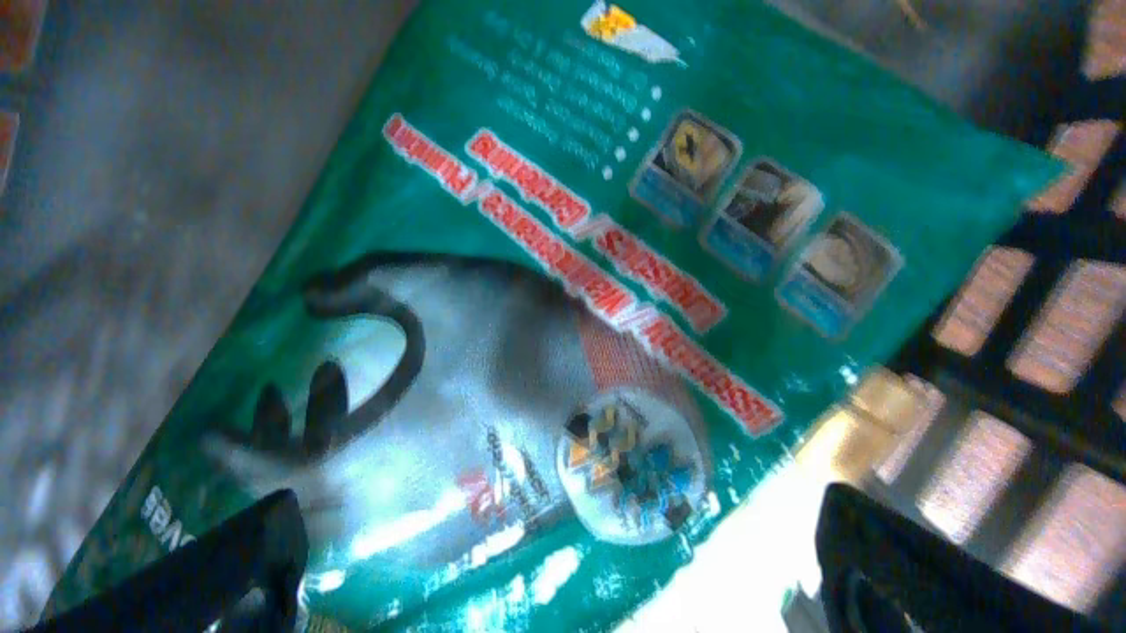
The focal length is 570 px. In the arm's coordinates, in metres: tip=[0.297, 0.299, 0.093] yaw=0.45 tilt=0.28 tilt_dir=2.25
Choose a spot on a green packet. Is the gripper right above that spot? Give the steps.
Green packet: pixel (514, 424)
Going straight down, the gripper lands at: (569, 446)
Offset right in the image ≈ -0.013 m
Offset up in the image ≈ 0.003 m
Image right, in the arm's axes = (cos(yaw), sin(yaw)) = (cos(0.45), sin(0.45)) = (0.900, 0.435)
Image up, in the arm's axes = (-sin(yaw), cos(yaw)) = (-0.435, 0.900)
Move = offset right * image right + offset up * image up = -0.013 * (0.900, 0.435) + 0.003 * (-0.435, 0.900) = (-0.013, -0.003) m
Goal = tip + move = (0.297, 0.299) + (-0.013, -0.003) = (0.284, 0.296) m
Distance to move = sqrt((-0.013)^2 + (-0.003)^2) = 0.013 m
Lined up (within 0.02 m)? 0.013 < 0.02, so yes
